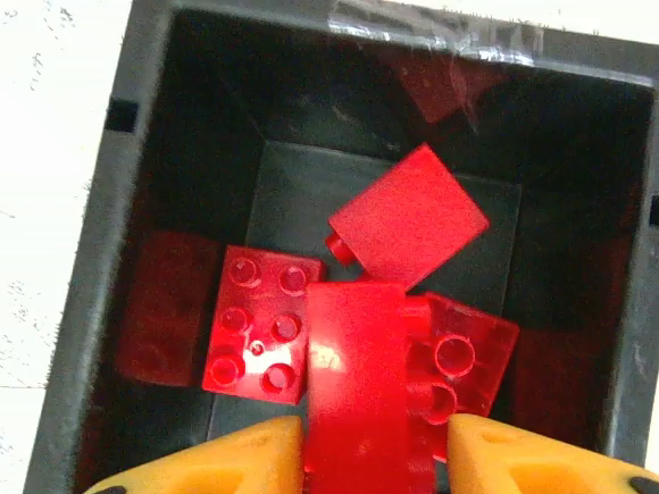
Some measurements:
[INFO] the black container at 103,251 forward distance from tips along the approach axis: 1.2 cm
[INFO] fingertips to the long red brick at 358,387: Left: 0.4 cm, then up: 1.2 cm, then forward: 0.1 cm
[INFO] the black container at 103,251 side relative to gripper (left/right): Left
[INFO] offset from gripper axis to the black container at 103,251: Left: 5.5 cm, then up: 3.7 cm
